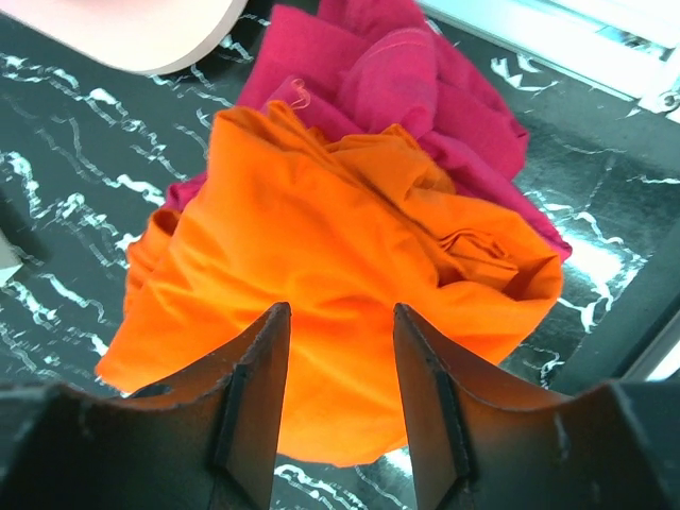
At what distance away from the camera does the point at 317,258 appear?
199 millimetres

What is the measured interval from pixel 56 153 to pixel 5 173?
74 millimetres

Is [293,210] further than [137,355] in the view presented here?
No

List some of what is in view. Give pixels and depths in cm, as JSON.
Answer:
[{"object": "orange t-shirt", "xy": [340, 244], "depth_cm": 19.7}, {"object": "magenta-red t-shirt", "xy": [425, 85], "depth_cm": 22.5}]

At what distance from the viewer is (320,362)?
21.7 centimetres

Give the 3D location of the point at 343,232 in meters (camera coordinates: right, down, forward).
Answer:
(0.000, -0.013, 0.196)

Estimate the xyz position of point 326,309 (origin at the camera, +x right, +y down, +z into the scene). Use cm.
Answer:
(-0.9, 2.5, 21.2)

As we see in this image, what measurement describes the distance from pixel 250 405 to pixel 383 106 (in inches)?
6.96

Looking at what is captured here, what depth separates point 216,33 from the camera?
10.94 inches

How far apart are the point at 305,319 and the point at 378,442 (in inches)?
3.44

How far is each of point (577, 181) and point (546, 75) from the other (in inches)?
2.62

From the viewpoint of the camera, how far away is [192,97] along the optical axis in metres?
0.322

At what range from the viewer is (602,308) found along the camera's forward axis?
268 mm

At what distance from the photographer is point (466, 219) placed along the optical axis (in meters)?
0.198

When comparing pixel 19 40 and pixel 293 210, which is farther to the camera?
pixel 19 40

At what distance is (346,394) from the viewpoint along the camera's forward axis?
0.224 meters

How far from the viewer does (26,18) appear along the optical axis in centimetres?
31.7

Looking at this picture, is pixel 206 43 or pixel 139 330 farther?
pixel 206 43
